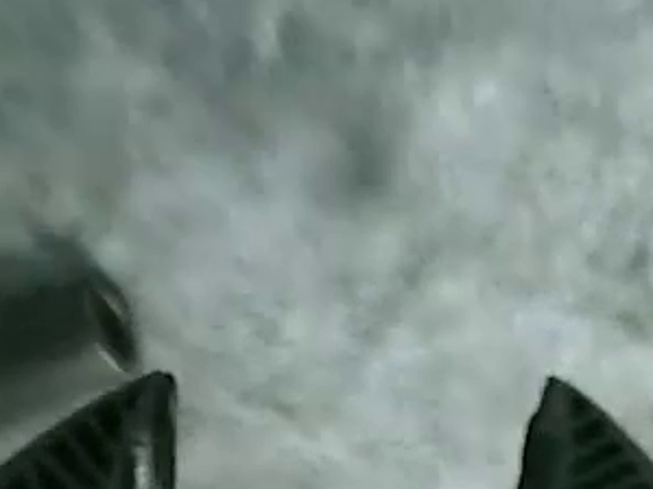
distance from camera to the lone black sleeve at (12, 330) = 16.5 cm
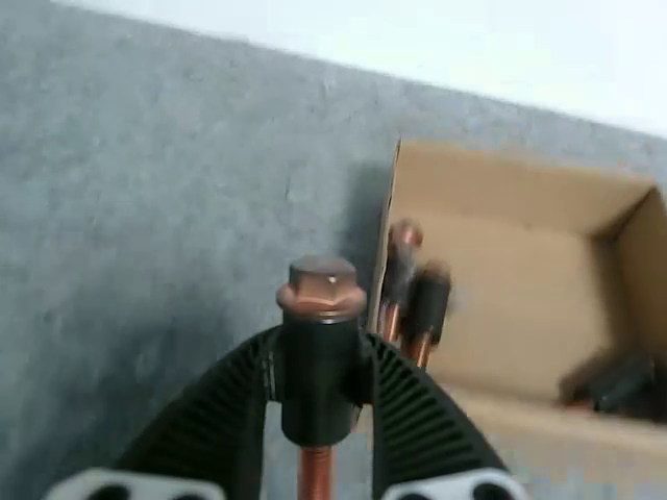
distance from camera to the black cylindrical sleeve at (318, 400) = 11.7 cm
